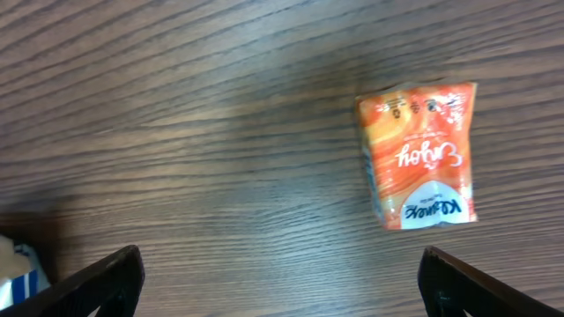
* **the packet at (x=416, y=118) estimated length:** 3 in
